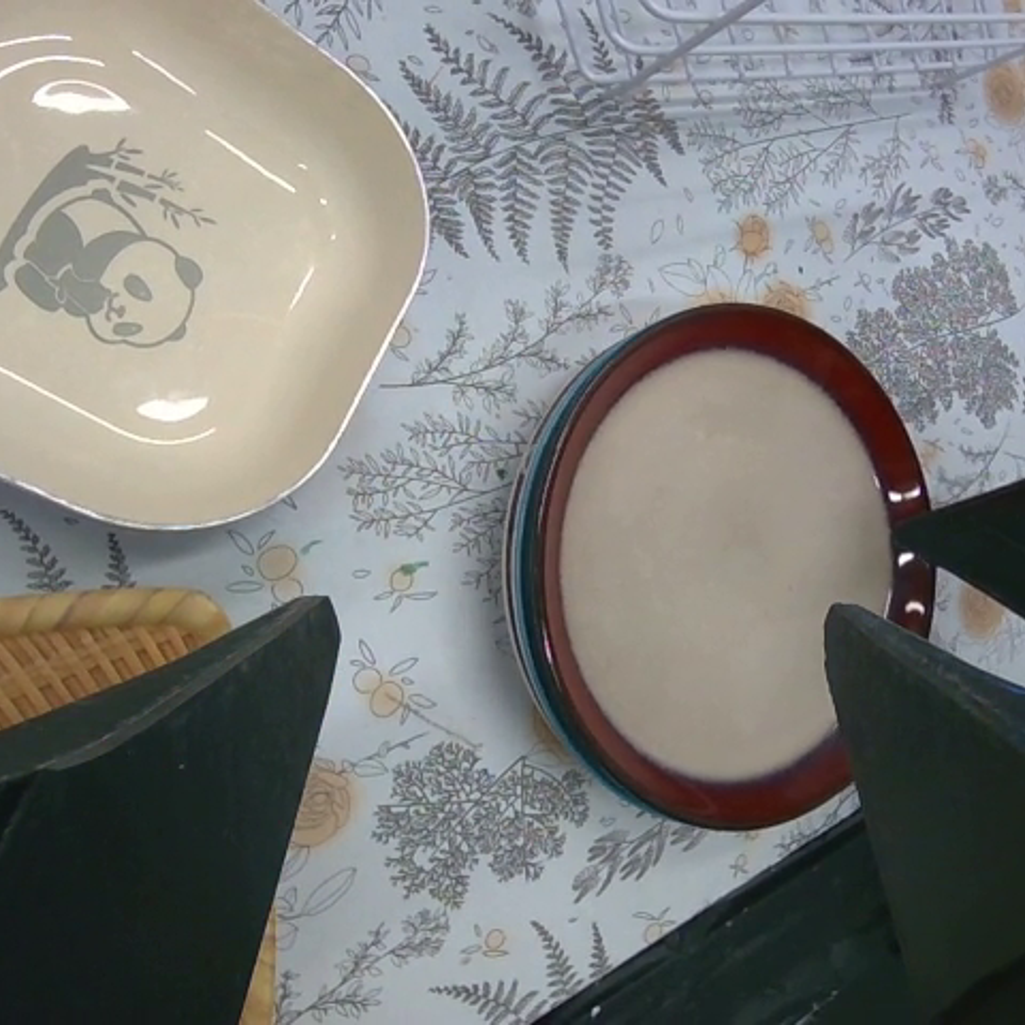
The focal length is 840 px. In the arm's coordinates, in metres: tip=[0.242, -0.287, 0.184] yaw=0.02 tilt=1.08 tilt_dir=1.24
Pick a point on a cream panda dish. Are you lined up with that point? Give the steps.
Cream panda dish: pixel (240, 278)
Going straight down, the gripper lands at: (326, 611)
Error right in the picture: about -0.036 m
Error up in the picture: about 0.101 m
Picture right, in the arm's axes = (cos(yaw), sin(yaw)) = (cos(0.02), sin(0.02)) = (1.000, 0.020)
Picture up, in the arm's axes = (-sin(yaw), cos(yaw)) = (-0.020, 1.000)
Move = error right * picture right + error up * picture up = -0.036 * (1.000, 0.020) + 0.101 * (-0.020, 1.000) = (-0.038, 0.100) m
Goal = tip + move = (0.242, -0.287) + (-0.038, 0.100) = (0.204, -0.187) m
Length of the move = sqrt((-0.038)^2 + 0.100^2) = 0.107 m
Lined up (within 0.02 m)? 0.107 >= 0.02, so no
